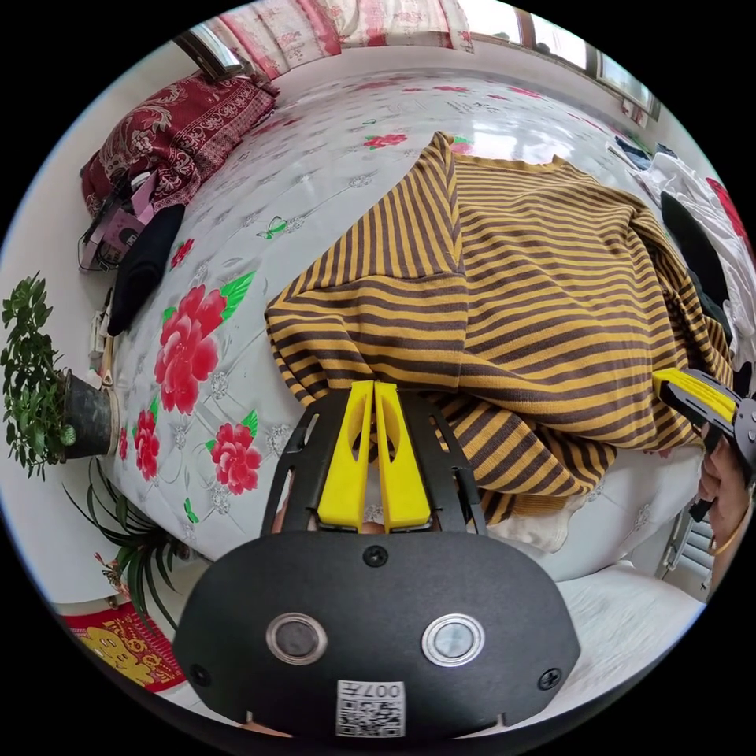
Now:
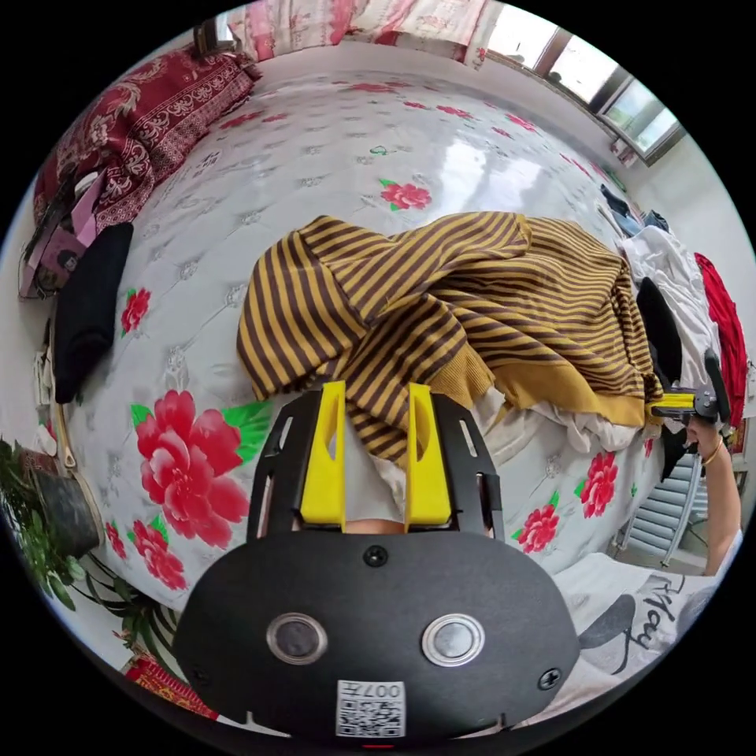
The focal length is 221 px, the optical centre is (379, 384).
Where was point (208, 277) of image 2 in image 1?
[233, 217]
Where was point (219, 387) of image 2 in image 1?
[223, 274]
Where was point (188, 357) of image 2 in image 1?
[210, 264]
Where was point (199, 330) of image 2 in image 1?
[221, 246]
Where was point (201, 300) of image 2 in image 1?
[226, 230]
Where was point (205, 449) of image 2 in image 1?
[202, 320]
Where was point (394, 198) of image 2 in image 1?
[374, 144]
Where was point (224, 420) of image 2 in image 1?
[220, 294]
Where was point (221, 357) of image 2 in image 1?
[230, 256]
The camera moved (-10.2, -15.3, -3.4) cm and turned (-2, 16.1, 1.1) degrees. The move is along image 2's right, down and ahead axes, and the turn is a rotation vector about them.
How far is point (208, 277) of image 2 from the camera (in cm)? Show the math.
In image 1: (233, 217)
Lens distortion: too large to triangulate
Depth by eye ~ 20.8 cm
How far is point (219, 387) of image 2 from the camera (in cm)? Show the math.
In image 1: (223, 274)
Lens distortion: too large to triangulate
Depth by eye ~ 19.5 cm
